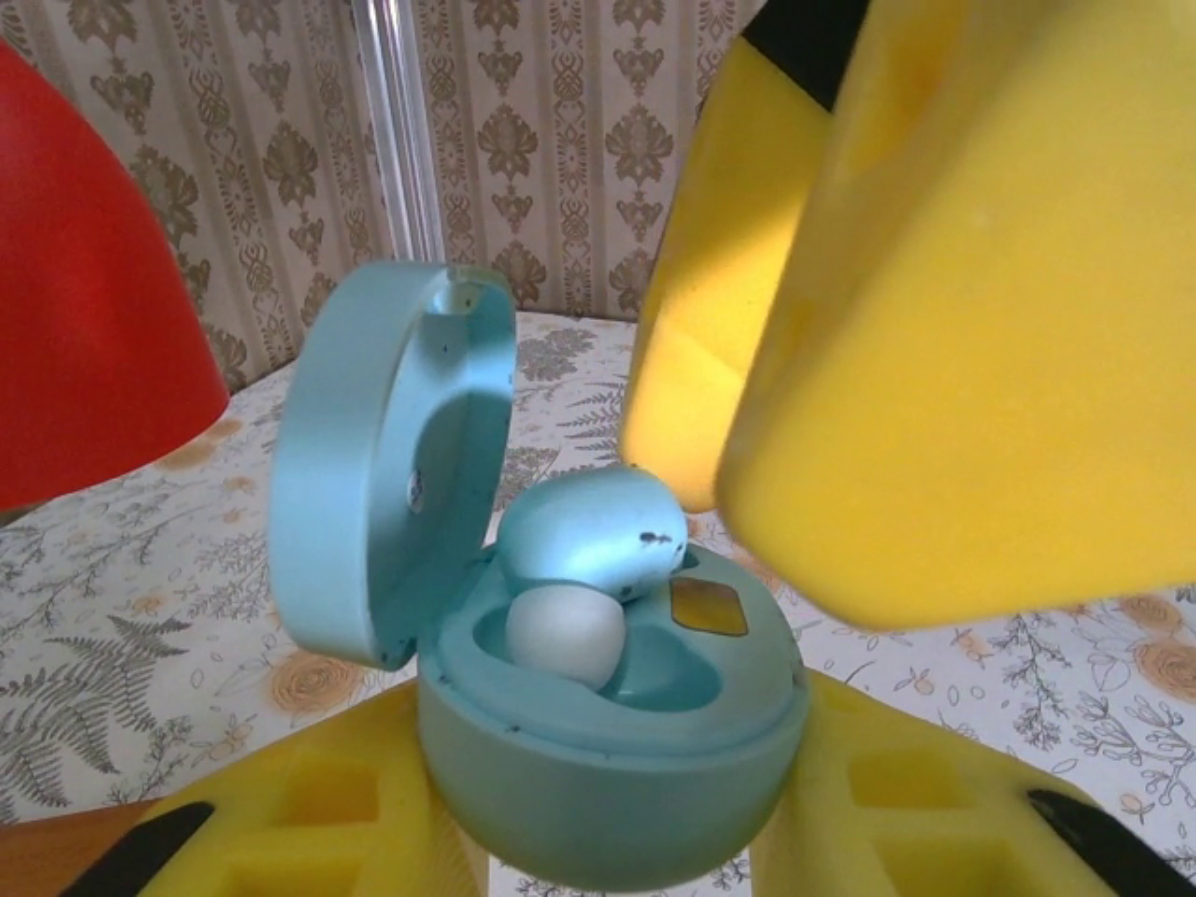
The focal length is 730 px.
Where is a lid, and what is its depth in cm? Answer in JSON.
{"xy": [350, 477], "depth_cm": 6.6}
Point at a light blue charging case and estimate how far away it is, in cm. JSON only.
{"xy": [628, 785], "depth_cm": 6.3}
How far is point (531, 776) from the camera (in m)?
0.065
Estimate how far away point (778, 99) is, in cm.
9.8
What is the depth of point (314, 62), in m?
0.658
